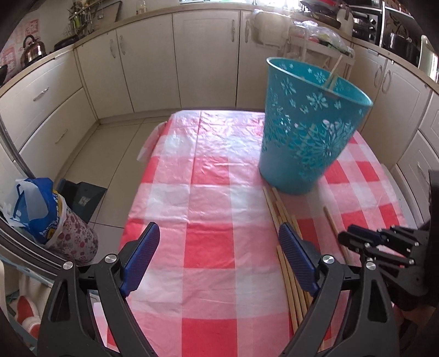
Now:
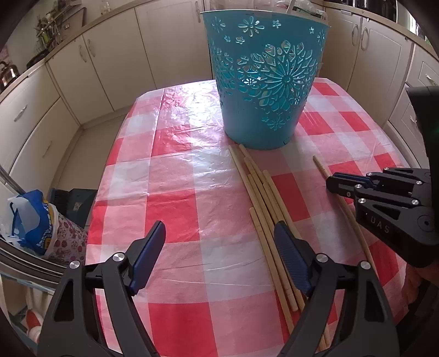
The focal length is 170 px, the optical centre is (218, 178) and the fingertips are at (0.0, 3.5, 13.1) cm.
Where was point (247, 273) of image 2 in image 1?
[270, 297]
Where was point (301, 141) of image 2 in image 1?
[322, 189]
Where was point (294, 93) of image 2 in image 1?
[330, 157]
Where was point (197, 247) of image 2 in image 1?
[232, 274]
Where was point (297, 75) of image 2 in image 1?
[337, 145]
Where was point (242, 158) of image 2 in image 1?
[274, 201]
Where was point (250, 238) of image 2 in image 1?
[275, 270]
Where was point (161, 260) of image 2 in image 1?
[198, 282]
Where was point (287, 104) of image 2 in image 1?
[322, 164]
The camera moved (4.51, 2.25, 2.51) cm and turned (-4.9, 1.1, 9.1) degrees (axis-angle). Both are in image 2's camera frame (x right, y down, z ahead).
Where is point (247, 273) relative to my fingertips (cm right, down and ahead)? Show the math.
In image 1: (270, 297)
Lens distortion: too large to triangulate
Depth ≈ 12.6 cm
Right of the camera ≈ 2.5 cm
Down from the camera ≈ 8.1 cm
From the fingertips = (right, down, depth) - fingertips = (2.5, 8.1, 12.6) - (0.0, 3.5, 13.1) = (2.5, 4.6, -0.5) cm
If I closed now, would that point be between the fingertips? no
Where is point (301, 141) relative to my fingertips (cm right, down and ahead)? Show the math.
In image 1: (322, 189)
Lens distortion: too large to triangulate
Depth ≈ 20.9 cm
Right of the camera ≈ 11.4 cm
Down from the camera ≈ -5.1 cm
From the fingertips = (right, down, depth) - fingertips = (11.4, -5.1, 20.9) - (0.0, 3.5, 13.1) = (11.4, -8.6, 7.8) cm
If I closed now, would that point be between the fingertips? no
